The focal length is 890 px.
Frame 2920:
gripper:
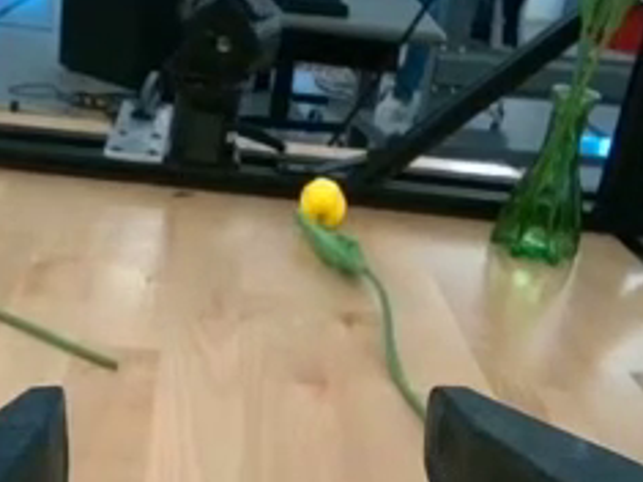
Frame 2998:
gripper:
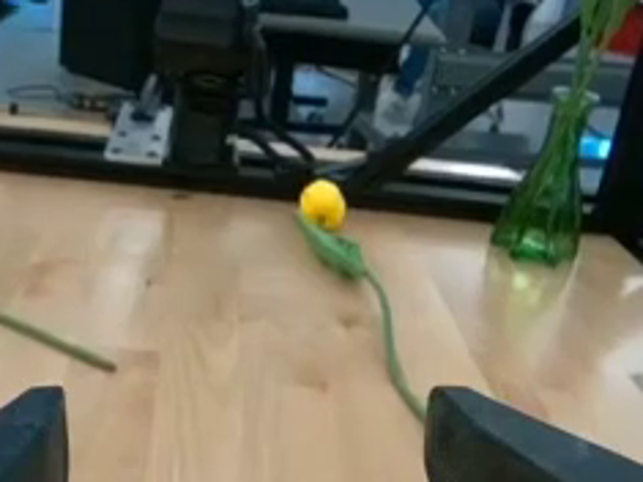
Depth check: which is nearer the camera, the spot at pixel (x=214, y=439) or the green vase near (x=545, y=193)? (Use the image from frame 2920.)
spot at pixel (x=214, y=439)
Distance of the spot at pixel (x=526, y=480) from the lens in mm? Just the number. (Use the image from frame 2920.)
87
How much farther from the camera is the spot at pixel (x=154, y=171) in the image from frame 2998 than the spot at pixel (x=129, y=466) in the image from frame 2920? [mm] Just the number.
363
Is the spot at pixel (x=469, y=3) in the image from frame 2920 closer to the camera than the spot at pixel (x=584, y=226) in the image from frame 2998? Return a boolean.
false
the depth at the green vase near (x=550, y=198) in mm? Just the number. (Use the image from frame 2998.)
732
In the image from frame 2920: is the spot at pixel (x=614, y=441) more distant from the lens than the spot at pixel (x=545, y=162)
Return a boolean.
false
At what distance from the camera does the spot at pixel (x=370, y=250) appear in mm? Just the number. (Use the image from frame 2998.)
699
